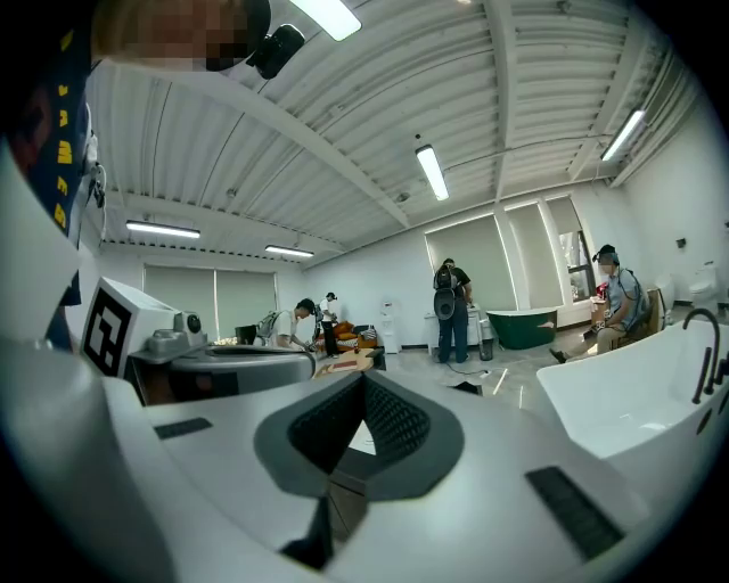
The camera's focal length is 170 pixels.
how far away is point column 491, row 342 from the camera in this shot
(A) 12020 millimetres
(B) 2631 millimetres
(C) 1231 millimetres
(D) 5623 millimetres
(B) 2631 millimetres

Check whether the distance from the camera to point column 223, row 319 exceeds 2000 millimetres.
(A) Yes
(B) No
(A) Yes

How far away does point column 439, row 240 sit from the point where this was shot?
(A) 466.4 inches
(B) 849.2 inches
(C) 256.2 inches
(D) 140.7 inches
(D) 140.7 inches

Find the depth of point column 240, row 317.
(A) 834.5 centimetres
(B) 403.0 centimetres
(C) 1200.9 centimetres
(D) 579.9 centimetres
(B) 403.0 centimetres

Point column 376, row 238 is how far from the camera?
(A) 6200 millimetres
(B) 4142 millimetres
(B) 4142 millimetres

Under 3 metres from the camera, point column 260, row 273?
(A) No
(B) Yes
(A) No

